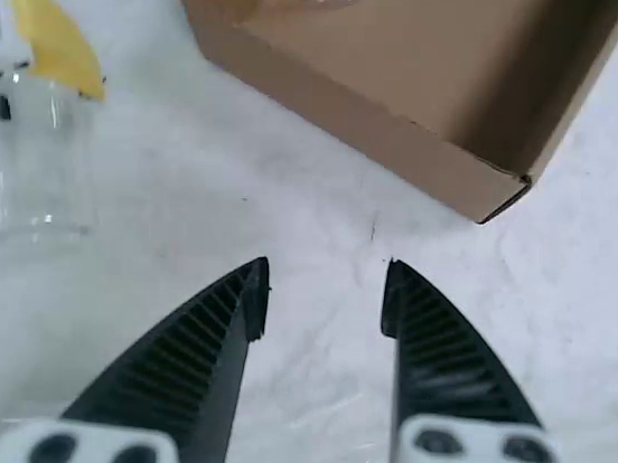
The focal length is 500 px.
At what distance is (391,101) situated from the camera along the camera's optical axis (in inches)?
10.30

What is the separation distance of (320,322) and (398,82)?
132 mm

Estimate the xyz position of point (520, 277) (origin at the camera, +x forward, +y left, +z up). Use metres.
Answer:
(0.230, -0.095, -0.021)

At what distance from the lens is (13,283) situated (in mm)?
226

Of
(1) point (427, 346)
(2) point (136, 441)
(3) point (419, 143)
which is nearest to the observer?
(2) point (136, 441)

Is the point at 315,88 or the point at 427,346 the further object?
the point at 315,88

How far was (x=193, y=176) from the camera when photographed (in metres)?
0.246

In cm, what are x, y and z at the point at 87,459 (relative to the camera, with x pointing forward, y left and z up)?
(7.1, 3.1, -3.2)

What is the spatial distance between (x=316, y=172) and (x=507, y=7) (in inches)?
5.73

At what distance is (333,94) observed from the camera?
8.63 inches

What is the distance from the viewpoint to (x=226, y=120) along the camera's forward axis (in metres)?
0.257

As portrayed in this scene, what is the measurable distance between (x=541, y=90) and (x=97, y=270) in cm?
23.9

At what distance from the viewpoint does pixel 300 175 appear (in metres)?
0.250

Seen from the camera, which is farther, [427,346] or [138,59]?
[138,59]

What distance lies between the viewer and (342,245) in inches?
9.39

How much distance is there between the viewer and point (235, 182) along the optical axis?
0.247 meters

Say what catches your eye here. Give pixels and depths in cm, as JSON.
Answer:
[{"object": "box", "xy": [418, 77], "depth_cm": 26.6}]

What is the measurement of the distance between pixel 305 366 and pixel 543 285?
11.3cm
